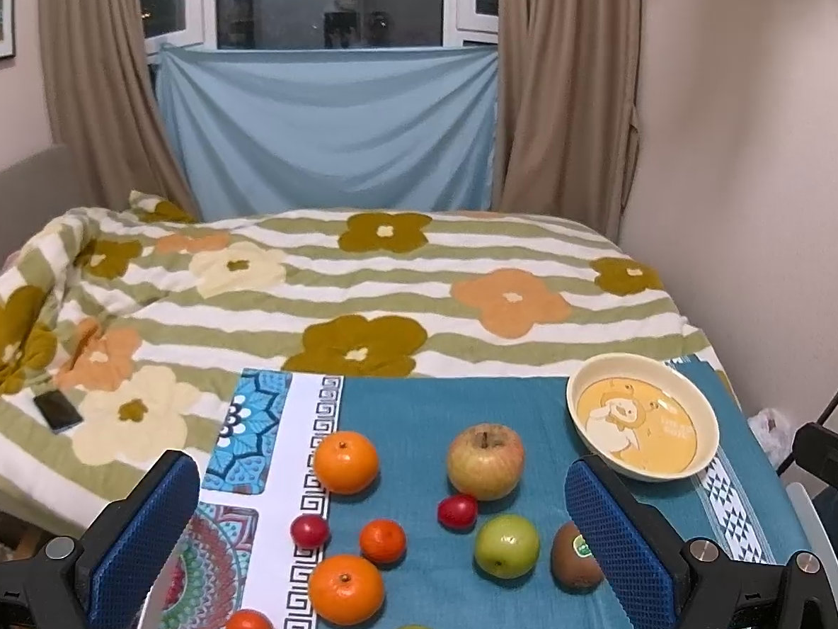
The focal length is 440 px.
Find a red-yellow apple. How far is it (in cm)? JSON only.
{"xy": [485, 461], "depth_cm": 35.3}
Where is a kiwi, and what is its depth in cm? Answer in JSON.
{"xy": [573, 554], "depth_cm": 29.5}
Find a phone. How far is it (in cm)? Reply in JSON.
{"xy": [59, 409], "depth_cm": 69.7}
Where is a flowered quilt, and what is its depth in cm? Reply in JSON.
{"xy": [317, 295], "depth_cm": 104.4}
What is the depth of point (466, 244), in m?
1.225
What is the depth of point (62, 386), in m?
0.760
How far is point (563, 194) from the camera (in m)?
1.566
